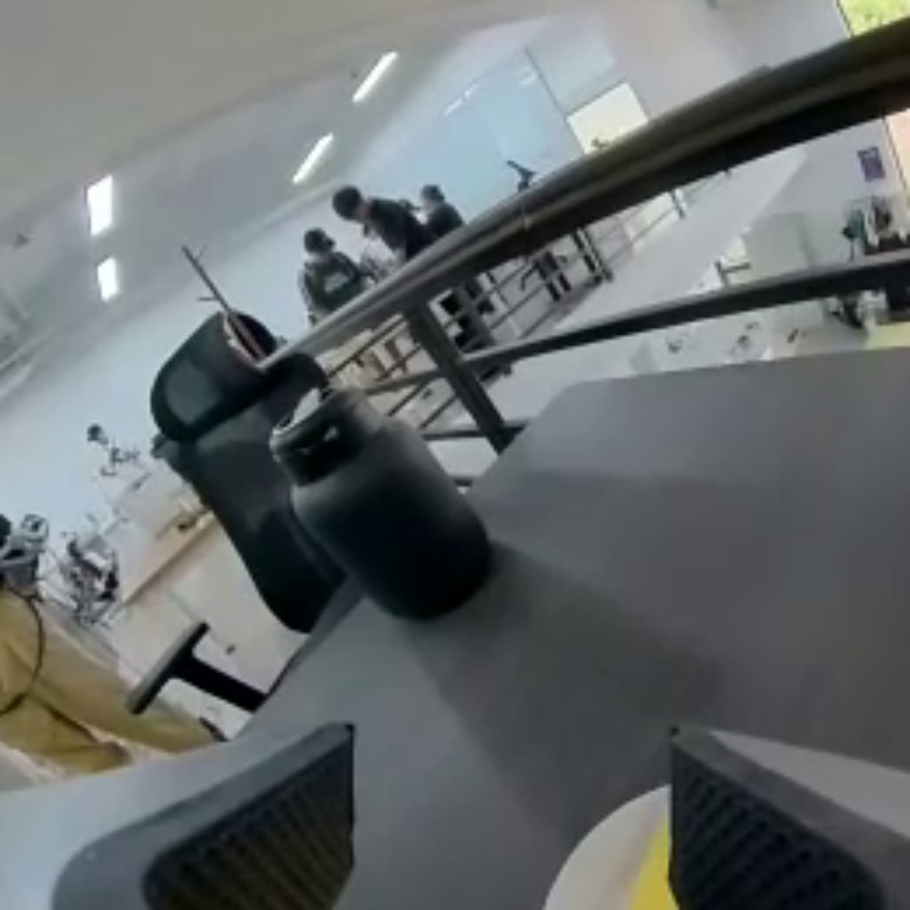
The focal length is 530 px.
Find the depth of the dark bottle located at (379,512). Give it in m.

Roughly 0.431 meters.

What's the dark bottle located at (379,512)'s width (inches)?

5.0 inches wide.

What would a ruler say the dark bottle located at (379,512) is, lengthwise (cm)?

around 21.9 centimeters

